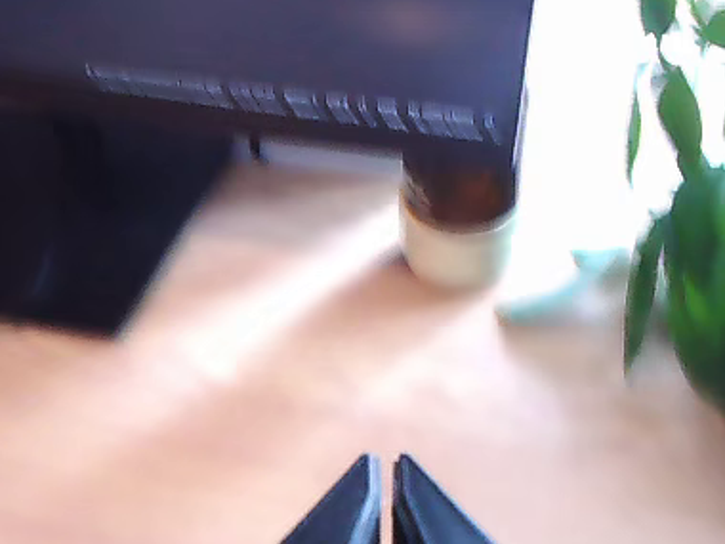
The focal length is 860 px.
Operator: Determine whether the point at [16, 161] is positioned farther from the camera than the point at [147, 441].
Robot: Yes.
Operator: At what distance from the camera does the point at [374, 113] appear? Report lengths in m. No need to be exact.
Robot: 0.37
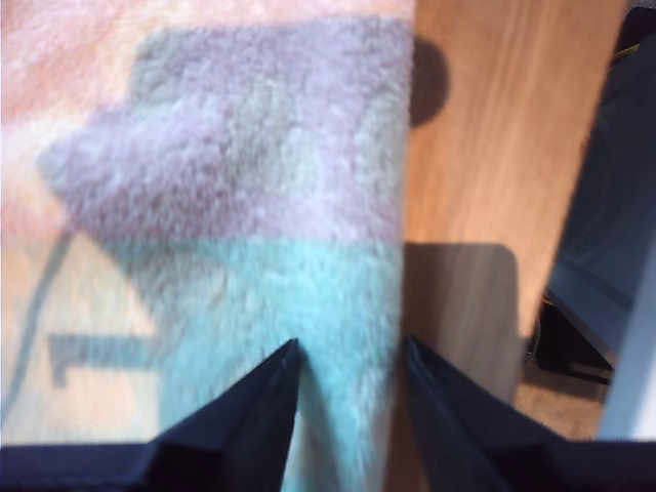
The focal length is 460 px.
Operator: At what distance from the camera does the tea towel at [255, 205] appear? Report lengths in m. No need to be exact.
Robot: 0.13
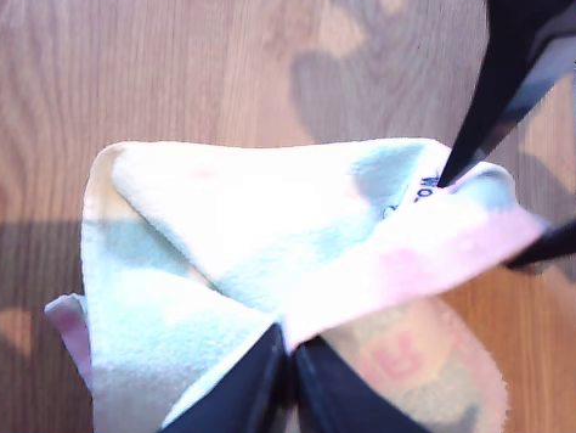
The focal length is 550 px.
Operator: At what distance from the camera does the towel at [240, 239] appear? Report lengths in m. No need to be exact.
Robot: 0.24
